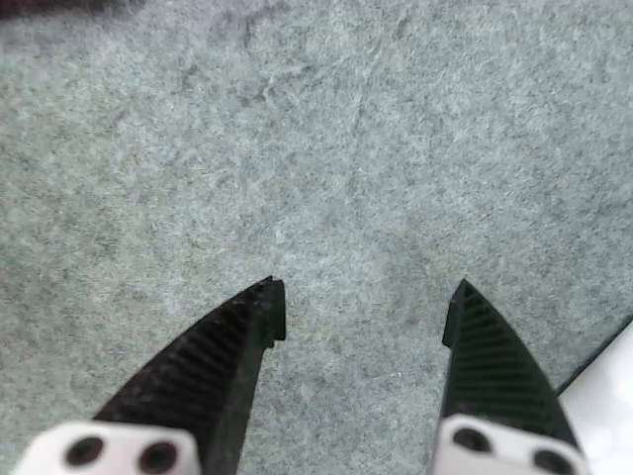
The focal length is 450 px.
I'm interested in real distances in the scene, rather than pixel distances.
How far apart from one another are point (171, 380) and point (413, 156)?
126 mm

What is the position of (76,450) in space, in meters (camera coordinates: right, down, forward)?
(-0.038, 0.036, 0.073)

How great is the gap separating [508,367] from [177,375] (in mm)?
70

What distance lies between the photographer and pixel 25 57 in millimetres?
164

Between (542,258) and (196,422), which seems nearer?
(196,422)

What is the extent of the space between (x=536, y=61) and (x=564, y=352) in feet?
0.426

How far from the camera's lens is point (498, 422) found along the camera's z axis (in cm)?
8.0

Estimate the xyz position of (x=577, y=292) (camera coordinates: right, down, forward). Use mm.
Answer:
(117, 27, 198)

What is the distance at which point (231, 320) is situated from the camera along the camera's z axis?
115mm

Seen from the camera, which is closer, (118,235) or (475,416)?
(475,416)

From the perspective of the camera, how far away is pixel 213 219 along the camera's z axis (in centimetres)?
18.4

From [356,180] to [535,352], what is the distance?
0.117m

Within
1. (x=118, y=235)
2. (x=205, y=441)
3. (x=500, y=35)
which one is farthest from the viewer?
(x=118, y=235)

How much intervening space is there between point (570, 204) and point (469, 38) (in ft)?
0.261

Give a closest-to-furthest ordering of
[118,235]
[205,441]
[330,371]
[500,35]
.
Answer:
[205,441]
[500,35]
[118,235]
[330,371]

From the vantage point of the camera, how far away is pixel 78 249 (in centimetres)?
18.7

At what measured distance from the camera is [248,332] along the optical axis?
0.110 metres

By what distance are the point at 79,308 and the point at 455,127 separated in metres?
0.174

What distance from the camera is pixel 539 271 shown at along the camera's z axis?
0.639 ft

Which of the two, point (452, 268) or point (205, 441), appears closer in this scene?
point (205, 441)

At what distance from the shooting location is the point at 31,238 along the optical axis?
0.608ft

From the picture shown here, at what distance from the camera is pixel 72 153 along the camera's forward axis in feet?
0.574

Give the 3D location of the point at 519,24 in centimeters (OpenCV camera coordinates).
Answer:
(7.6, -7.5, 16.4)
